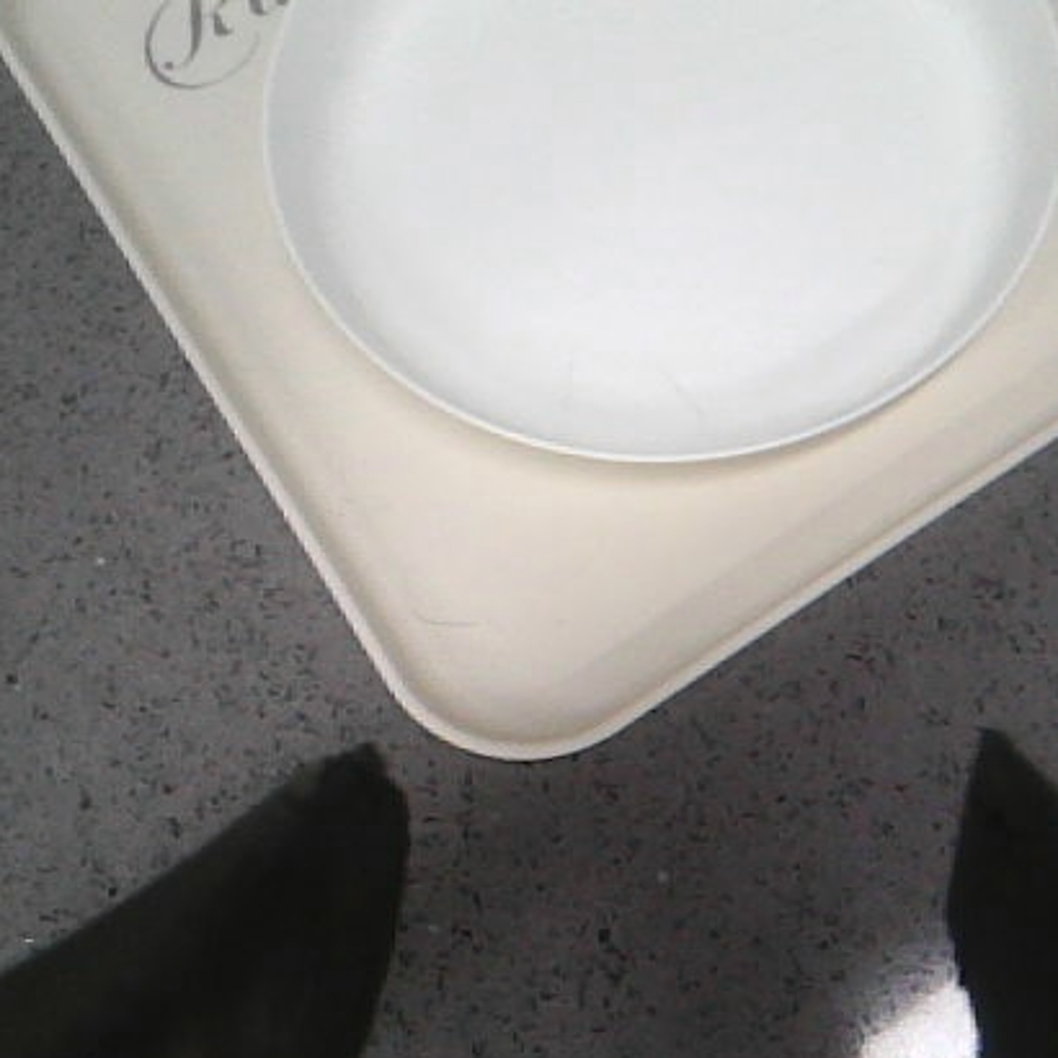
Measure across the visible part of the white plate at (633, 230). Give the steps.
True size ≈ 17.4 cm
Opposite edges: (285, 230), (1041, 230)
Size in the image = 1041 − 285 = 756 px
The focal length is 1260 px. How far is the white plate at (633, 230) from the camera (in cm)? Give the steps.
Depth = focal length × true size / size in the image = 1260 × 17.4 / 756 = 29.0 cm
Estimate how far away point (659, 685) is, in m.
0.265
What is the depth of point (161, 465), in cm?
29.2
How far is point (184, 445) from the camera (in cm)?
29.3
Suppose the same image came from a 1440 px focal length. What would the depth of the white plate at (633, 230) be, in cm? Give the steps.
Depth = focal length × true size / size in the image = 1440 × 17.4 / 756 = 33.1 cm
